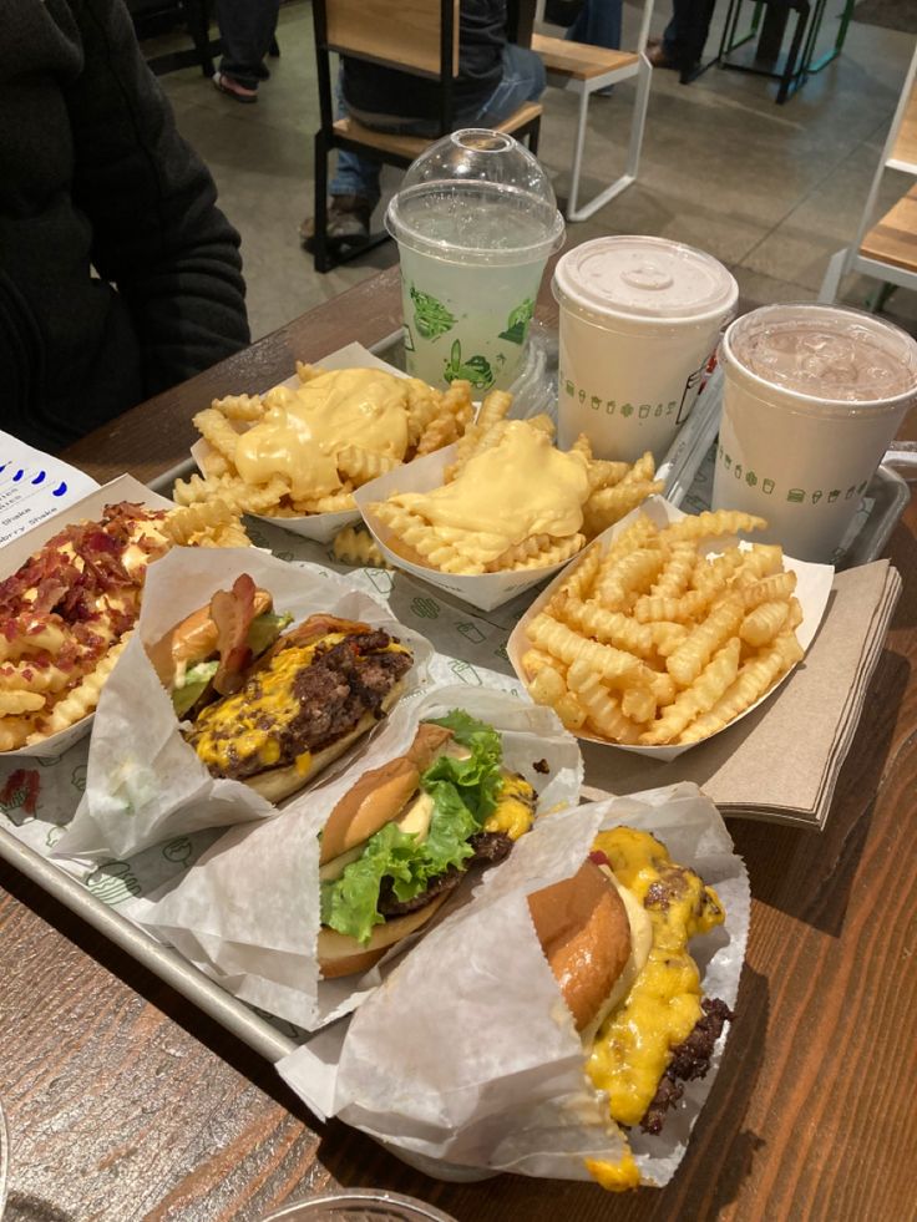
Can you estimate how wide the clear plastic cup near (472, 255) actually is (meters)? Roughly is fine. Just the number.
0.08

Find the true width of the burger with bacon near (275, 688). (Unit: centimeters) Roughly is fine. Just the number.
10

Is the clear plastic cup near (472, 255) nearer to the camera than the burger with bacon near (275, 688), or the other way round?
burger with bacon

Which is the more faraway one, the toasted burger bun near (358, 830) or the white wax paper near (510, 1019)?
toasted burger bun

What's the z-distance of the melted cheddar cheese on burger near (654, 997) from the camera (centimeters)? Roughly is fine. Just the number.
39

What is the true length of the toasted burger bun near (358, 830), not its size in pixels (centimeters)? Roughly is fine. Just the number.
9

